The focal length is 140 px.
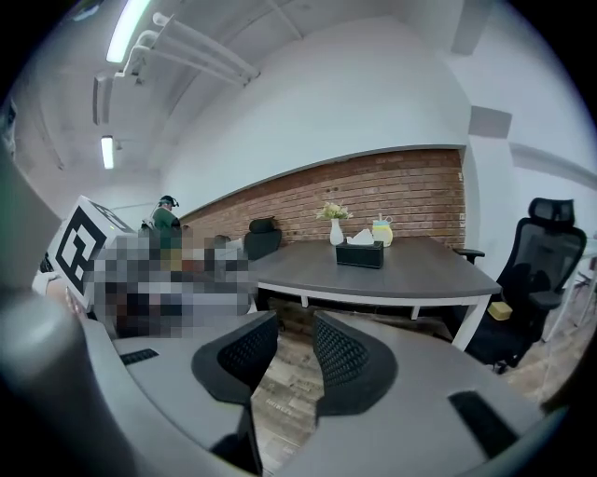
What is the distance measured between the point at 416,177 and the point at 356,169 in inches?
18.83

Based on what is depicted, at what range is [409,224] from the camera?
3.056ft

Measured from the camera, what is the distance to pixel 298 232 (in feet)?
4.555

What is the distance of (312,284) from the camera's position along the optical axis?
1.728 ft

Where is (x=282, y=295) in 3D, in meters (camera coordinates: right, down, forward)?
(-0.186, 0.681, 1.682)

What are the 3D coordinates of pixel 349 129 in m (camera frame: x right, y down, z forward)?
(0.393, -0.848, 0.853)

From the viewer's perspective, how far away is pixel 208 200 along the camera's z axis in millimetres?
1770

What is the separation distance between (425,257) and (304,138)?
1203 millimetres

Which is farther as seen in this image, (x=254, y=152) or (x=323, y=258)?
(x=254, y=152)

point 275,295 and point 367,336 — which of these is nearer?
point 367,336

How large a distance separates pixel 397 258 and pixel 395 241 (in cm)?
34.8

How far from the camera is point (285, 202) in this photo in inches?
54.35

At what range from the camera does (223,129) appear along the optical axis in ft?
4.483

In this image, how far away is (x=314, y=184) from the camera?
47.53 inches

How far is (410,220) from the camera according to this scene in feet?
3.008

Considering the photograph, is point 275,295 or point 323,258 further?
point 275,295

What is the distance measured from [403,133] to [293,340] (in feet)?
5.941

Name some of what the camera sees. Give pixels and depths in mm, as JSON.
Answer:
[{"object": "box", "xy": [359, 253], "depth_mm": 587}, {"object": "yellow cup", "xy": [382, 231], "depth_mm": 794}]
